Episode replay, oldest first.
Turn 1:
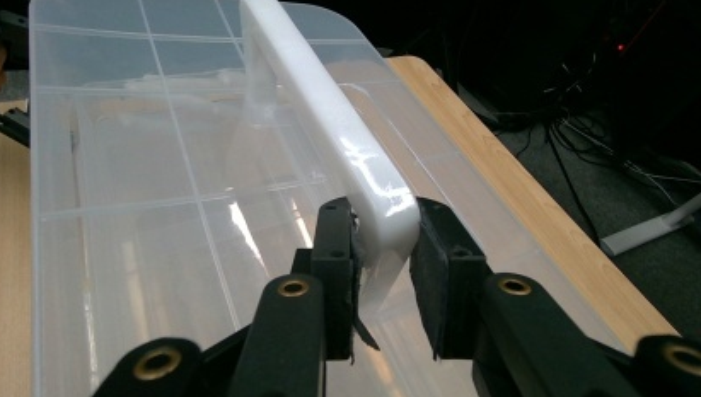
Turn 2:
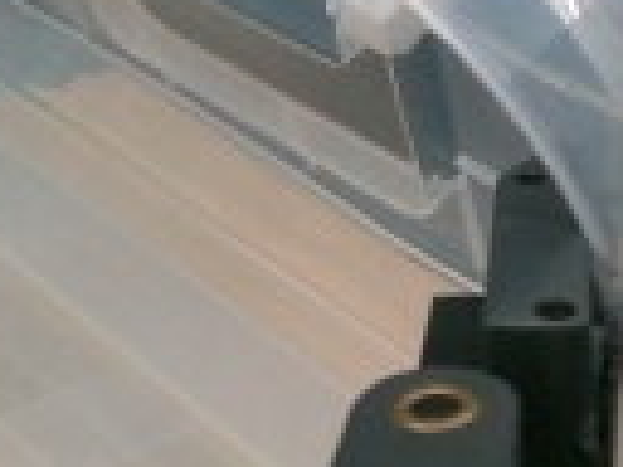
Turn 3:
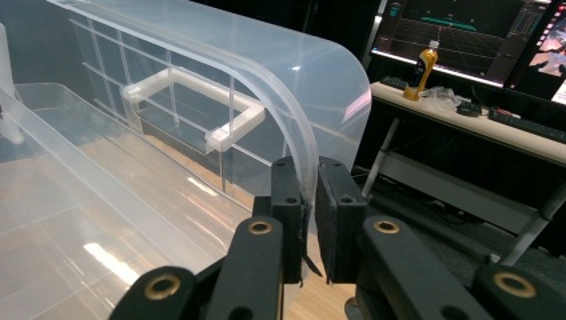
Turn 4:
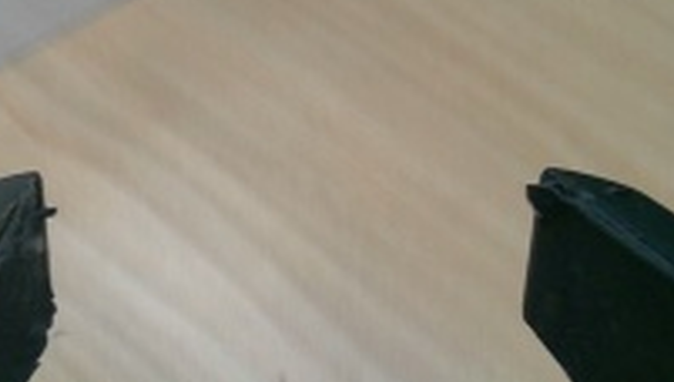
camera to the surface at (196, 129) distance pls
21.5 cm.
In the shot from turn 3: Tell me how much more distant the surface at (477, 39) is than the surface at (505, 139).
29.7 cm.
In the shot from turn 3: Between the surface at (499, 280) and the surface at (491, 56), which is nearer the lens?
The surface at (499, 280).
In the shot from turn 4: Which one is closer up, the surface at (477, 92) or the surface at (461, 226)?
The surface at (461, 226).
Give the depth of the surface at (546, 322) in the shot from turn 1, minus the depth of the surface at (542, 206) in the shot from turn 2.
-4.4 cm.
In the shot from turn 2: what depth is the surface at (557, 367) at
7.9 cm.
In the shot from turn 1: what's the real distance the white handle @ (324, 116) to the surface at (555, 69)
152.2 cm.
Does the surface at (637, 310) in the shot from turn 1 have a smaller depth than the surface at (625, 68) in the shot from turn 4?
No.
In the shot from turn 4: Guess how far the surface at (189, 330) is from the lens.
17.8 cm.
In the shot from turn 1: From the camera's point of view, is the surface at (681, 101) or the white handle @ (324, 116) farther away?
The surface at (681, 101).
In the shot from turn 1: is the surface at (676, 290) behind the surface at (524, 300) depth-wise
Yes.
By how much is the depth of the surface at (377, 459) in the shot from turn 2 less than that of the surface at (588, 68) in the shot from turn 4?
21.5 cm.
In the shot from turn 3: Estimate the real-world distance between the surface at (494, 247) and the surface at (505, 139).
103.2 cm.
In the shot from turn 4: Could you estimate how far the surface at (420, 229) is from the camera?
21.7 cm.
